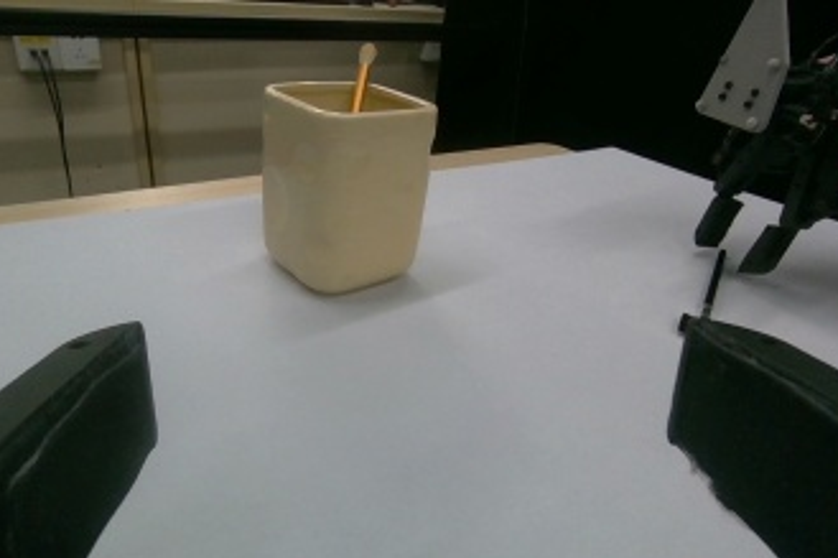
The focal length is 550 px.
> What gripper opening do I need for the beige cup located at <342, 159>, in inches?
3.9 inches
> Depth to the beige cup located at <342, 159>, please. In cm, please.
28.8 centimetres
